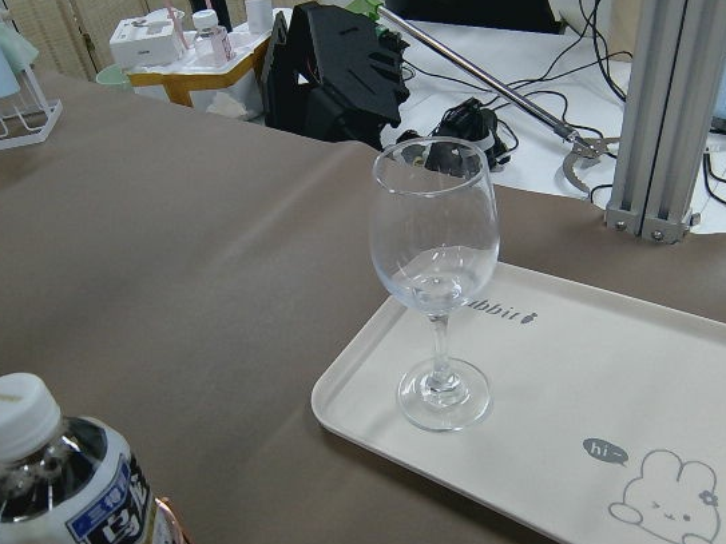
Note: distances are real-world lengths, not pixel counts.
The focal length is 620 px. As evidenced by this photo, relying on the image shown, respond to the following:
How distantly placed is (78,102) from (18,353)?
623 mm

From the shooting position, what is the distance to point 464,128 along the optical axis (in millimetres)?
796

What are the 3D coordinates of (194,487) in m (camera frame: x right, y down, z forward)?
(-0.119, 0.152, 0.430)

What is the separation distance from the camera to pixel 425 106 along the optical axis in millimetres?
1096

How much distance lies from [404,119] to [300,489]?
2.564 feet

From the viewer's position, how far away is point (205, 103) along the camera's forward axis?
109.6 centimetres

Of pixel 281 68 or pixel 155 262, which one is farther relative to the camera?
pixel 281 68

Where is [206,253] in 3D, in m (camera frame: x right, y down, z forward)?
(-0.166, -0.020, 0.652)

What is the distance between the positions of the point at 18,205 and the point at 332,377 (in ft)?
1.796

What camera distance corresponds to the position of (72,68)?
173.5 centimetres

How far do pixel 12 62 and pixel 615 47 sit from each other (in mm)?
1006

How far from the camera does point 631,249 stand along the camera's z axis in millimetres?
563

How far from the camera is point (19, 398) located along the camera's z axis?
22.1 centimetres

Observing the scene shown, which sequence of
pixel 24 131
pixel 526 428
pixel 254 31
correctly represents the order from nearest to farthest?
pixel 526 428 < pixel 24 131 < pixel 254 31

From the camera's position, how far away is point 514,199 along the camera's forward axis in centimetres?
65.0

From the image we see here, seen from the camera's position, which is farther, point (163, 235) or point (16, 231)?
point (16, 231)

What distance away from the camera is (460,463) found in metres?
0.418

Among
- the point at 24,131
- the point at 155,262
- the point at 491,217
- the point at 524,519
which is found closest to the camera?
the point at 491,217

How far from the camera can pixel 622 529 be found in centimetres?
37.0

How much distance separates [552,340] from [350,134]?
48.0 cm

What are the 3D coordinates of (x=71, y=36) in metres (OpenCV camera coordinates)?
(-0.807, -0.652, 1.701)

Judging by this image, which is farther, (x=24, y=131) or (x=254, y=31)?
(x=254, y=31)

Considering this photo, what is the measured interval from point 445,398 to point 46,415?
0.298m
